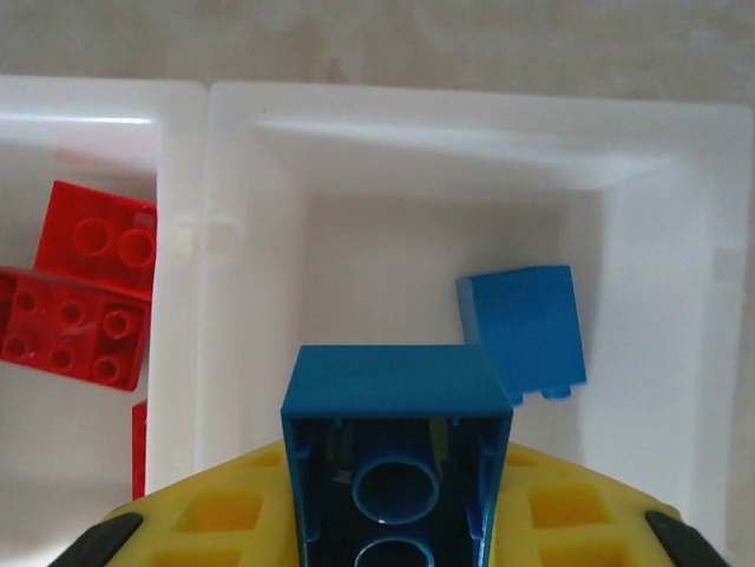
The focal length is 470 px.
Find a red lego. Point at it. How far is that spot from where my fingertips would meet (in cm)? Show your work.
Where the fingertips would meet: at (380, 464), depth ≈ 9.3 cm
Red lego: at (98, 241), depth ≈ 15.7 cm
Forward = object depth - fingertip depth = 15.7 - 9.3 = 6.4 cm
Right of the fingertips ≈ -9.6 cm
Down from the fingertips ≈ -5.1 cm
Total distance = √(forward² + right² + down²) = √(6.4² + (-9.6)² + (-5.1)²) = 12.6 cm
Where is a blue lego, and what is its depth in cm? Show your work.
Pixel: (396, 430)
Opposite edges: (288, 455), (504, 455)
Span in the image = 504 - 288 = 216 px
True span ≈ 3.1 cm
Distance from the camera = focal length × true span / span in the image = 470 × 3.1 / 216 = 6.7 cm
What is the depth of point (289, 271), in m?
0.157
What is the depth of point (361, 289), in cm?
17.9
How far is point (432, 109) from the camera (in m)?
0.101
